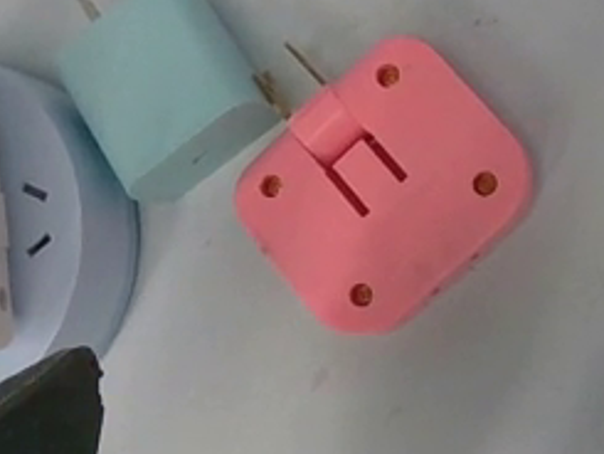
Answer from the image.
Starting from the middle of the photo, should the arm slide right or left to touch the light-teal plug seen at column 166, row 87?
left
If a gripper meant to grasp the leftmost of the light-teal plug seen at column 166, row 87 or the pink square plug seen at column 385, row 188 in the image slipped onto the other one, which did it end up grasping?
the pink square plug
